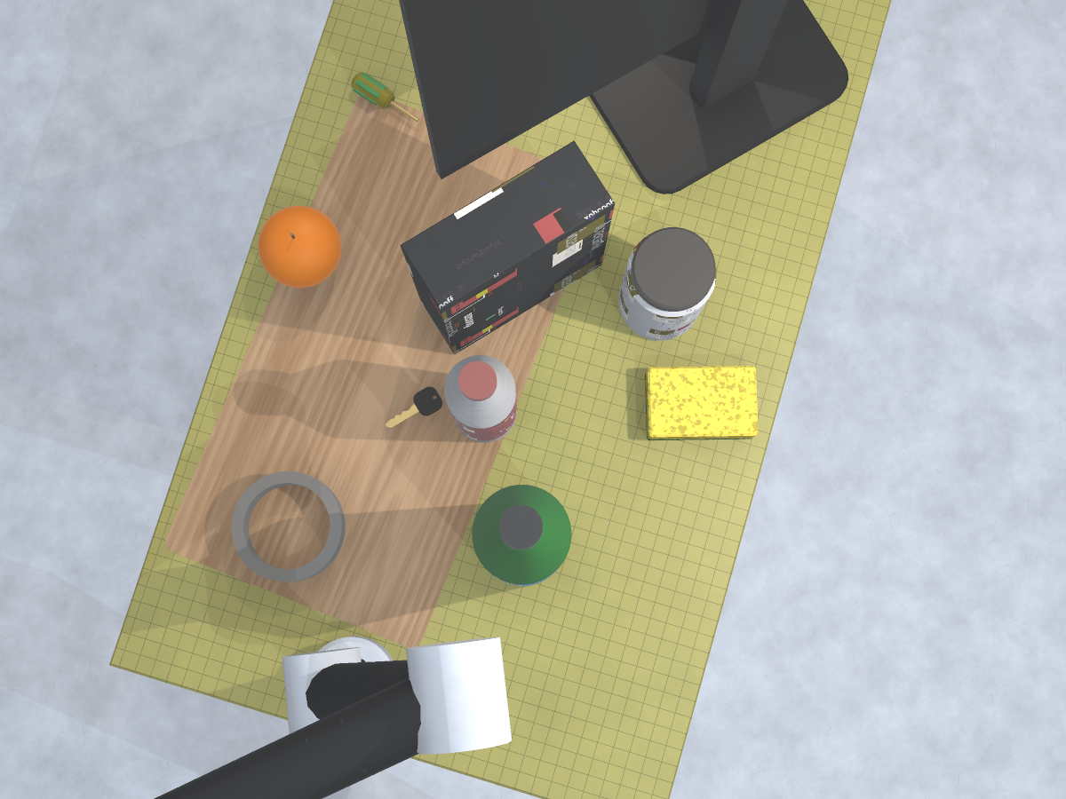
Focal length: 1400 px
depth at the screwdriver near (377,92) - 1.3 meters
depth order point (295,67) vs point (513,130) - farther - point (295,67)
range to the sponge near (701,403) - 1.2 meters
